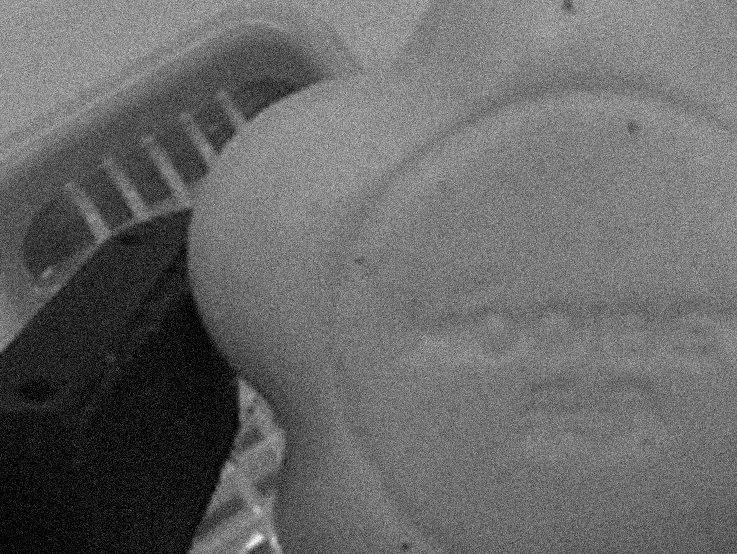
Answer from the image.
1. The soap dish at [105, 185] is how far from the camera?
~8.2 inches.
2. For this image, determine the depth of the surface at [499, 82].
~2.7 inches.
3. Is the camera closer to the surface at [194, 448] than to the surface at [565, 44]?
No.
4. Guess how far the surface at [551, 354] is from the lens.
~2.7 inches.
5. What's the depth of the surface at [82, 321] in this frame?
~3.1 inches.
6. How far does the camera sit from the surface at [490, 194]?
~2.7 inches.
